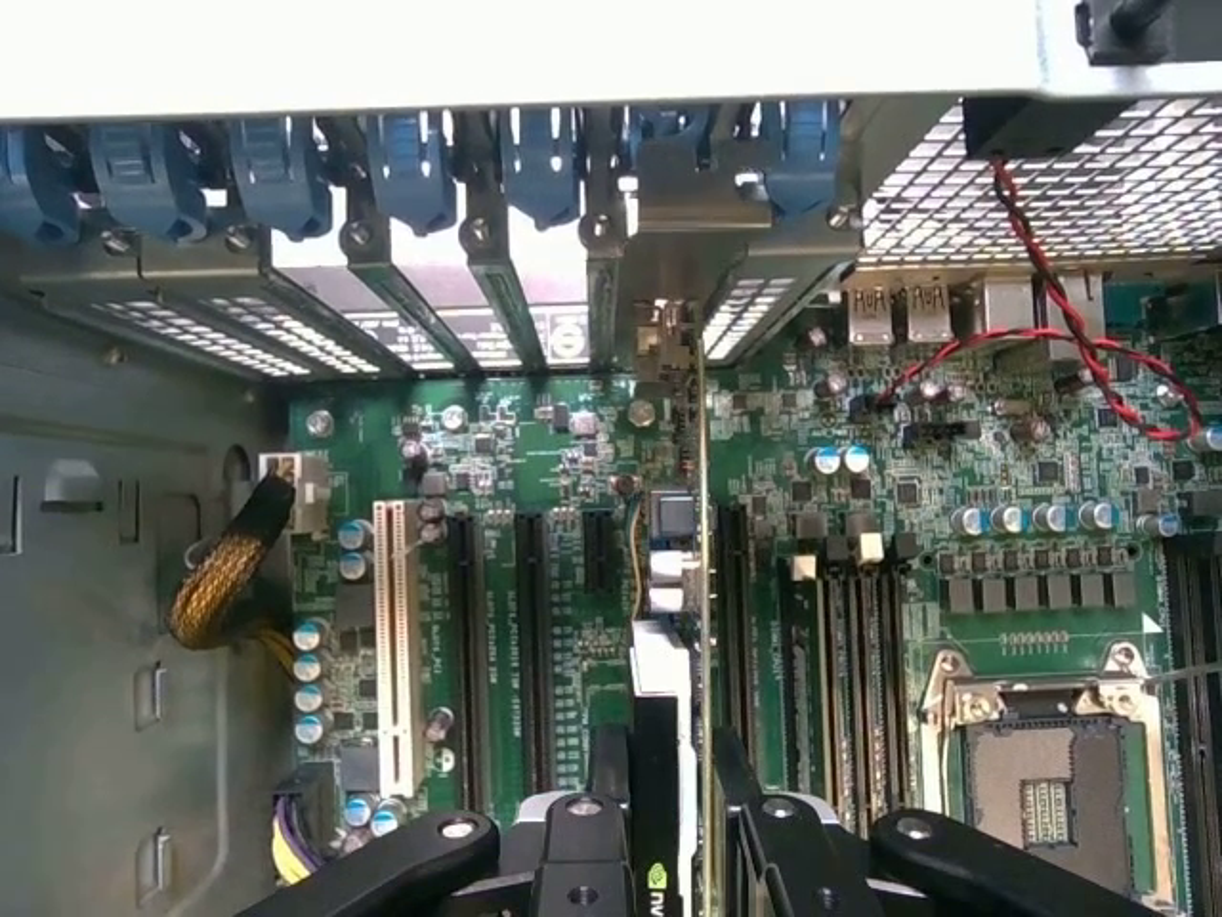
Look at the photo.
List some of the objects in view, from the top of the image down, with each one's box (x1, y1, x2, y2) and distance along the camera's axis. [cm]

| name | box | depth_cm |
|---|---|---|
| blue plastic latch | [762, 101, 840, 216] | 11.7 |
| blue plastic latch | [500, 107, 580, 231] | 11.6 |
| blue plastic latch | [628, 107, 714, 160] | 11.8 |
| blue plastic latch | [365, 111, 456, 237] | 11.3 |
| blue plastic latch | [229, 117, 332, 241] | 11.2 |
| blue plastic latch | [90, 124, 206, 243] | 11.2 |
| green motherboard | [290, 321, 1222, 913] | 23.2 |
| white PCI slot | [372, 501, 426, 799] | 22.0 |
| black PCIe slot | [716, 504, 756, 762] | 23.1 |
| black PCIe slot | [582, 510, 619, 594] | 23.0 |
| black PCIe slot | [514, 512, 556, 795] | 23.2 |
| black PCIe slot | [447, 516, 489, 812] | 23.2 |
| black PCIe slot | [876, 571, 911, 810] | 23.3 |
| black PCIe slot | [815, 577, 848, 814] | 23.2 |

